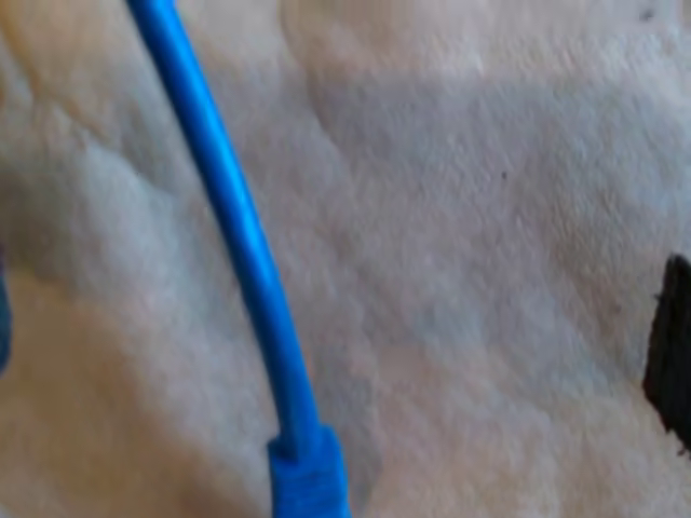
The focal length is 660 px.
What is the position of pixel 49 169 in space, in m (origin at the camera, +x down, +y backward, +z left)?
(-0.016, -0.120, 0.055)

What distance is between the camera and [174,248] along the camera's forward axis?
4.87 inches

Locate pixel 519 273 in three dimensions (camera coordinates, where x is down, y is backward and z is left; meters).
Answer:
(0.003, -0.127, -0.032)

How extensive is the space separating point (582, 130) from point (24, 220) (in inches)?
4.07

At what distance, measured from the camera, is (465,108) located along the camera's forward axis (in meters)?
0.120

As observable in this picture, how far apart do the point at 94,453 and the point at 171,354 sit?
2.6 centimetres

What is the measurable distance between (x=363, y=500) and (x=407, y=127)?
0.075 meters

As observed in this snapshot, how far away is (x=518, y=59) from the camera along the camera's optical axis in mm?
118

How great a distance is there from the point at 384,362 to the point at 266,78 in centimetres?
5.8

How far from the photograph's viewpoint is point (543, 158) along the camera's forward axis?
0.401ft

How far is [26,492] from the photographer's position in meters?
0.133

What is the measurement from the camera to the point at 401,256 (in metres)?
0.125

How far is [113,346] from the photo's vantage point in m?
0.126

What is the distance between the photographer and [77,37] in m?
0.115

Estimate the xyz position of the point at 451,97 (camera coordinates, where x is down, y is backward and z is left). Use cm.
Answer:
(-2.9, -11.9, -1.8)

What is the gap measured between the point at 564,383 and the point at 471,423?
0.020 metres

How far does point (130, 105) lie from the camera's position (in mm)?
118
